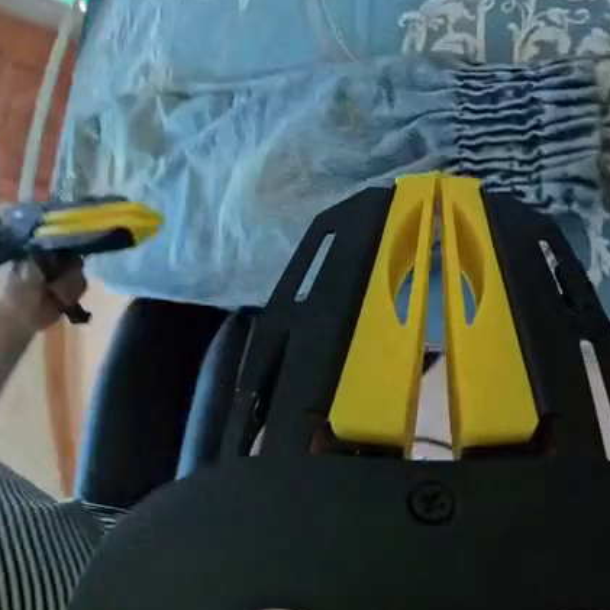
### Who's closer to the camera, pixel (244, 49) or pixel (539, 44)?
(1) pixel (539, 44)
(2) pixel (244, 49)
1

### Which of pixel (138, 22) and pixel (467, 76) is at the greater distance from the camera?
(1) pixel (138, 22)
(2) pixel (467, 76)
1

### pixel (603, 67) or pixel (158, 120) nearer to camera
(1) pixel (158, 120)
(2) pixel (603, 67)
2

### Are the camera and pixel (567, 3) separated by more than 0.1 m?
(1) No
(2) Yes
2

